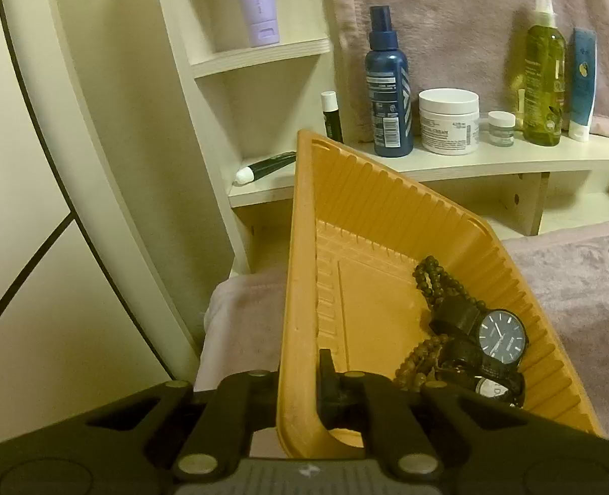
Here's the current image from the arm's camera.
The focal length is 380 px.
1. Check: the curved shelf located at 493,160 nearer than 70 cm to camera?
Yes.
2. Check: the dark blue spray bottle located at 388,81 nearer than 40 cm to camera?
Yes.
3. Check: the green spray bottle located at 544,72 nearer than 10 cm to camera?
No.
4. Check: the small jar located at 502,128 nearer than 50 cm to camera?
Yes.
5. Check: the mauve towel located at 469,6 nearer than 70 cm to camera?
Yes.
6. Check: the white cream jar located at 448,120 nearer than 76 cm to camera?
Yes.
